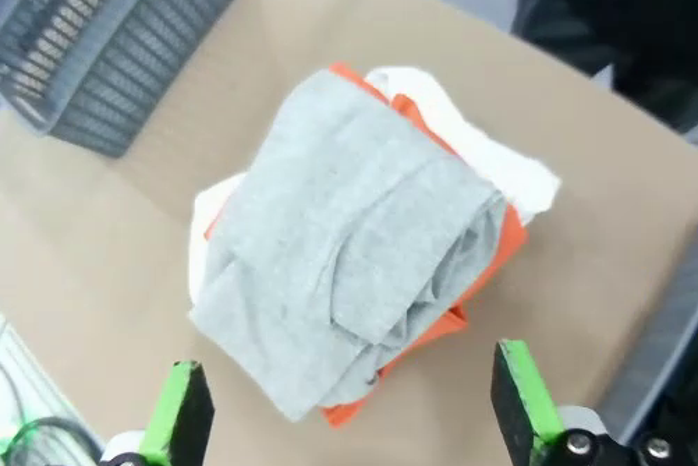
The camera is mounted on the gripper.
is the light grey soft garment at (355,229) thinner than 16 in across yes
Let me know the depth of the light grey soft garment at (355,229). Close to 12.9 in.
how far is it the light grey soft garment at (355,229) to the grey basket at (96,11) The distance is about 21.1 in.
